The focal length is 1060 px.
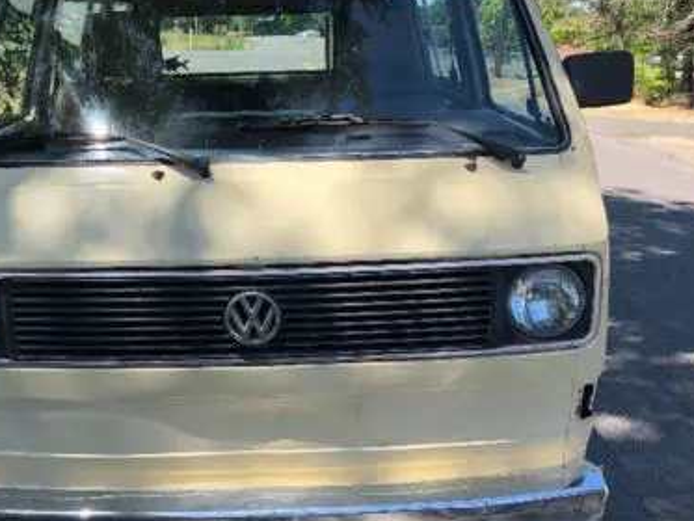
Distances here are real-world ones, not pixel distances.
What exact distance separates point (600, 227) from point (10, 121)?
6.17ft

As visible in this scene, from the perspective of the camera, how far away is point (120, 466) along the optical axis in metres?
2.84

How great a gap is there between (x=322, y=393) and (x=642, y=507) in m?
1.90

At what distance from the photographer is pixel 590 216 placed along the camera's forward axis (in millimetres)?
2912

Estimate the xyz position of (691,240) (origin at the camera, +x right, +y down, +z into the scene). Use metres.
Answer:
(3.02, -0.17, 9.51)

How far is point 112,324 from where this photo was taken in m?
2.71

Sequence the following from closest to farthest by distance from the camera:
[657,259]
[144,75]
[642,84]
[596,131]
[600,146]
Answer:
[144,75], [657,259], [600,146], [596,131], [642,84]

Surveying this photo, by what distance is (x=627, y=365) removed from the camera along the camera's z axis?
5860 millimetres

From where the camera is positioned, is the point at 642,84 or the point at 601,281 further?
the point at 642,84

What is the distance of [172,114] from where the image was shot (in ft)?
10.9

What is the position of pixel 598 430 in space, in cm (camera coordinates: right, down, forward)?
(114, 78, 490)

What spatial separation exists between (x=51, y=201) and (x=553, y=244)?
133 cm

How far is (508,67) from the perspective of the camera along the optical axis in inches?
142

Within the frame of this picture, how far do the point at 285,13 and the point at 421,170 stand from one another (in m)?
1.02

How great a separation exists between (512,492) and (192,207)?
46.3 inches

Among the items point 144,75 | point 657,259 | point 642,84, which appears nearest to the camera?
point 144,75

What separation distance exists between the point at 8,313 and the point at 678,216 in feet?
30.3

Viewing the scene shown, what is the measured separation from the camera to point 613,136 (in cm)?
2205

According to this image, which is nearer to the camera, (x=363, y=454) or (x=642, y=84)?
(x=363, y=454)

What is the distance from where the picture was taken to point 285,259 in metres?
2.70

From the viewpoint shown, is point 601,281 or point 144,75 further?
point 144,75

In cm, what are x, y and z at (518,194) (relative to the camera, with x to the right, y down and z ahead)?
(46, -18, 291)

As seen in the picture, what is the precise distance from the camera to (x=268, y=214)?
275cm
